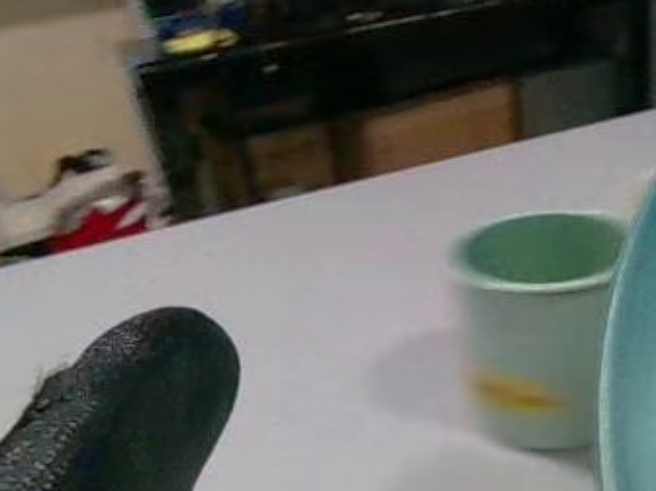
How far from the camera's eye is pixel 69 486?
0.219 ft

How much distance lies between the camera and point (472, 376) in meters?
0.339

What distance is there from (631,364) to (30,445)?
11.9 centimetres

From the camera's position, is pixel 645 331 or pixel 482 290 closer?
pixel 645 331

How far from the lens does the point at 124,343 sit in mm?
87

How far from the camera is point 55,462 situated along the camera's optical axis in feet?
0.223

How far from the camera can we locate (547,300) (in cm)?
31.2

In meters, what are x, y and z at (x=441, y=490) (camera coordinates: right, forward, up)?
(0.048, 0.329, -0.103)

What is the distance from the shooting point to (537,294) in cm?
30.8

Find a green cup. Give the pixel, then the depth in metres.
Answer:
(539, 325), 0.314 metres

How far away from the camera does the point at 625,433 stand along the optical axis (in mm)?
146

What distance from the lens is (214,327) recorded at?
0.325 ft

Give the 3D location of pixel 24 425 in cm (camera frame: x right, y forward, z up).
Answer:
(-2.7, 7.4, -1.6)

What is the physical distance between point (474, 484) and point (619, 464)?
0.195 metres

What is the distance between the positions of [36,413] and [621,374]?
0.114m

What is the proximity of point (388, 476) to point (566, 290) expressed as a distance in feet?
0.376

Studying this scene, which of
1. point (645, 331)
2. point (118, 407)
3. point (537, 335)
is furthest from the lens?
point (537, 335)

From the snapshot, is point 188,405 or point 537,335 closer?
point 188,405
